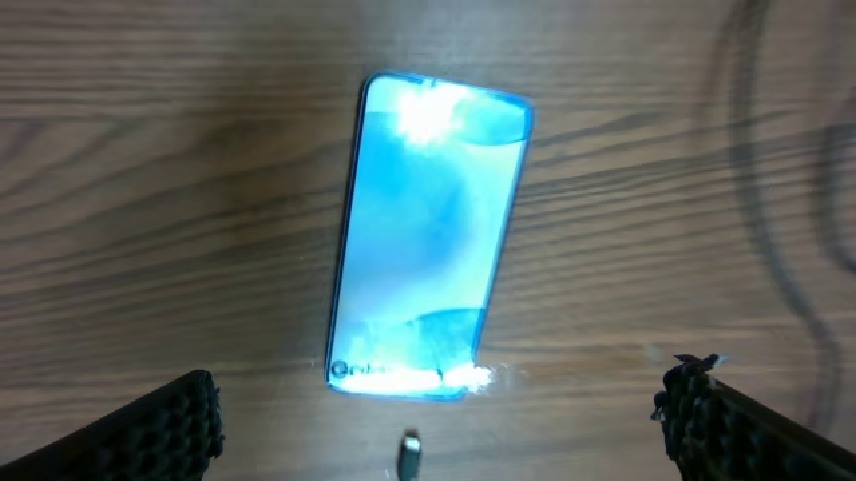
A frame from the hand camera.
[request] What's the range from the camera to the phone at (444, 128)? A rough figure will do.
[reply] around 187 millimeters
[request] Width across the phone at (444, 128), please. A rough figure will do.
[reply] around 74 millimeters
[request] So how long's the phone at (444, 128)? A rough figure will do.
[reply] around 155 millimeters
